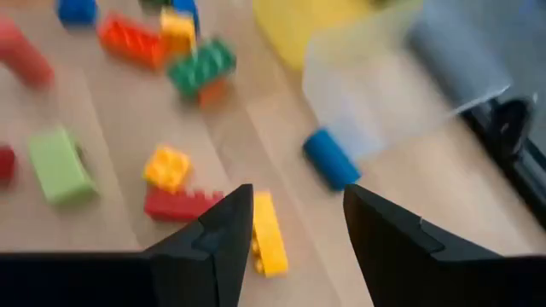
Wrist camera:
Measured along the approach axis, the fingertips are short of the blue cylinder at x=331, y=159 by 15 centimetres.
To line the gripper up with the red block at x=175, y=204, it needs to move 9 centimetres left.
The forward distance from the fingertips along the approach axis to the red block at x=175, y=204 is 10 centimetres.
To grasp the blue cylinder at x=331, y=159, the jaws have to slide right.
